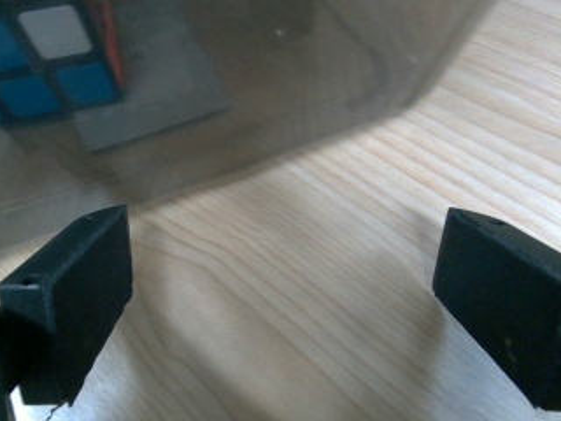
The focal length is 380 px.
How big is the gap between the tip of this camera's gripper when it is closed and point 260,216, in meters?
0.006

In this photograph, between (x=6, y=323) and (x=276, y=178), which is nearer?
(x=6, y=323)

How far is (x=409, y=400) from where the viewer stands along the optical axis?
0.304ft

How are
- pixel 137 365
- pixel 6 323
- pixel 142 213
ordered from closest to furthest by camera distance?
1. pixel 6 323
2. pixel 137 365
3. pixel 142 213

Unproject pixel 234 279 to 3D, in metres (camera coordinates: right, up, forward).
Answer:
(-0.013, -0.019, 0.103)

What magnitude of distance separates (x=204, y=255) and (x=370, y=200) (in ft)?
0.17

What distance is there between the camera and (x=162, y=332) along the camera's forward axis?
0.10 metres

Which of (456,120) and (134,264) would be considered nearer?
(134,264)

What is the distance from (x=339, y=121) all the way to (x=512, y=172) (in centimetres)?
5.7

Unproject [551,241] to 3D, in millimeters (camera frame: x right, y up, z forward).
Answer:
(77, -9, 117)

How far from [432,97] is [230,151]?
0.250ft

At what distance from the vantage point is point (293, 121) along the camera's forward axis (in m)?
0.13

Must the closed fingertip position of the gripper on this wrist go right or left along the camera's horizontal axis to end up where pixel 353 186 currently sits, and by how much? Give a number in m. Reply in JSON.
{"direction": "right", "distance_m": 0.024}

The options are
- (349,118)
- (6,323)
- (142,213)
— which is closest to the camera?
(6,323)

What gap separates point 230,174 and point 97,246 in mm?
56

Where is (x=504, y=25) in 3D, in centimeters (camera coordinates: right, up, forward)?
(9.1, 7.6, 16.5)

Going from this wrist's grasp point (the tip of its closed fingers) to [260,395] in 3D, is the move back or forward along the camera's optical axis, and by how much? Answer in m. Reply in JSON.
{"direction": "back", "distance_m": 0.023}

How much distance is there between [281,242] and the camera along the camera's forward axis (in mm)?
110

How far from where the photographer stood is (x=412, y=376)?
0.10 m

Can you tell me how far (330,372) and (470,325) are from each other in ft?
0.11

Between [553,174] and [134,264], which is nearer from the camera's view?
[134,264]

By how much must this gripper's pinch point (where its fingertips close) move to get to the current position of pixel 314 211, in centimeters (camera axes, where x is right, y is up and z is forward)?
(1.2, 0.6, 0.3)

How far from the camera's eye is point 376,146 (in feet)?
0.42

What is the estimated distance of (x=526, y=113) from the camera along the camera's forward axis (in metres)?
0.14

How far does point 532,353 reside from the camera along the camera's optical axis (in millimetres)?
69

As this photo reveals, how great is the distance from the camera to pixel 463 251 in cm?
8.4

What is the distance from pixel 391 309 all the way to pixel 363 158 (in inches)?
1.92
